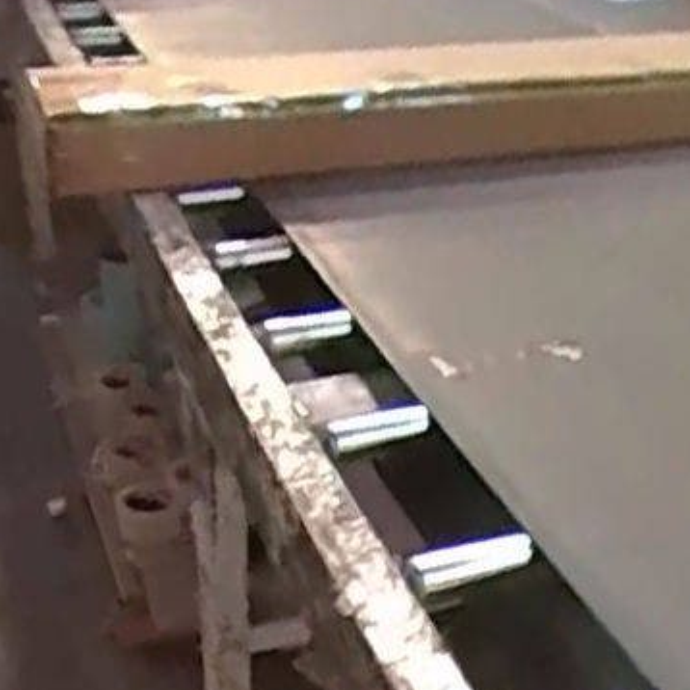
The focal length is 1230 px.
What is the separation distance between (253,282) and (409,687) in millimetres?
728

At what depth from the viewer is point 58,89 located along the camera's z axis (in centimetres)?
157.0

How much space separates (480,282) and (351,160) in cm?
21.7

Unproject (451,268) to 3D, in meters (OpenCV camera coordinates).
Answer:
(0.130, -0.092, 1.485)

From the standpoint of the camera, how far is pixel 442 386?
1.146m

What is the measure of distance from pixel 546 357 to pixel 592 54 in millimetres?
682

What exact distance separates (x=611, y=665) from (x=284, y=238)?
64.5cm

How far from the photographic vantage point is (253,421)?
1039 millimetres

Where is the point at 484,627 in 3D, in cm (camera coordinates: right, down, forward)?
(10.5, 21.2, 90.7)

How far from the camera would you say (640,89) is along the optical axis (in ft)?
5.363

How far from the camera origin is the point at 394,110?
4.959 feet

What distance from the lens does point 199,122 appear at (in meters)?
1.435

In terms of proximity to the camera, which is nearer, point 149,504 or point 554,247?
point 554,247

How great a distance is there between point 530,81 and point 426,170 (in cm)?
19.4

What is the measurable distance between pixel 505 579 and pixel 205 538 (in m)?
0.548

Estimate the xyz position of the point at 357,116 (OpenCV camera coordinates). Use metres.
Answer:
(0.016, -0.275, 1.496)

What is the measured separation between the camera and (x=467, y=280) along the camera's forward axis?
4.905 feet

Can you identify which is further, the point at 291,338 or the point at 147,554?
the point at 147,554

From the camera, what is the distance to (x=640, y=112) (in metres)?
1.624

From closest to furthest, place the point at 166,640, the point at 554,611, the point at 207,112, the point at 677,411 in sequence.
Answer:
the point at 554,611 < the point at 207,112 < the point at 677,411 < the point at 166,640

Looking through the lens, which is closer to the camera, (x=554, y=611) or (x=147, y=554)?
(x=554, y=611)

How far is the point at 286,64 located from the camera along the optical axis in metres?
1.600

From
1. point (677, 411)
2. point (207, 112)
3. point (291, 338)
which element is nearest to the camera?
point (291, 338)
